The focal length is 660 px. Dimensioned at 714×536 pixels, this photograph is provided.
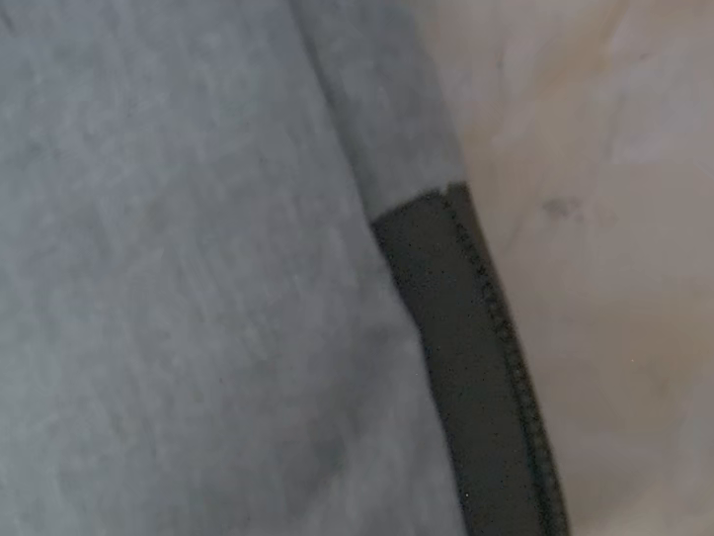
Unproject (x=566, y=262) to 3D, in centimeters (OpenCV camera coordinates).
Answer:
(3.0, 0.0, 9.8)

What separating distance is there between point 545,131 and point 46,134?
0.222 ft

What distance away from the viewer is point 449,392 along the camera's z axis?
0.320ft

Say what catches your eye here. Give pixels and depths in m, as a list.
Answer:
- black zipper strip [507, 439]: 0.097 m

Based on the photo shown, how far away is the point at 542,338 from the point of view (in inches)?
3.95

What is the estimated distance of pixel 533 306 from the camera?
0.329ft

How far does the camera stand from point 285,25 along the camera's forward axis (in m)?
0.090

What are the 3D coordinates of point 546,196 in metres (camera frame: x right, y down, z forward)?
(0.027, -0.009, 0.099)

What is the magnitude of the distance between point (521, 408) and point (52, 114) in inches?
2.93

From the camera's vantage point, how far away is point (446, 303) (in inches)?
3.89

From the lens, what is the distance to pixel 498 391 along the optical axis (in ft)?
0.322

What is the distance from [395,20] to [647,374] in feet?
0.192

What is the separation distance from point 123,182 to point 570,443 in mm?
73

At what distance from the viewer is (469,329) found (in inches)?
3.88

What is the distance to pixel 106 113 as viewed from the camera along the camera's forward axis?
0.086 m
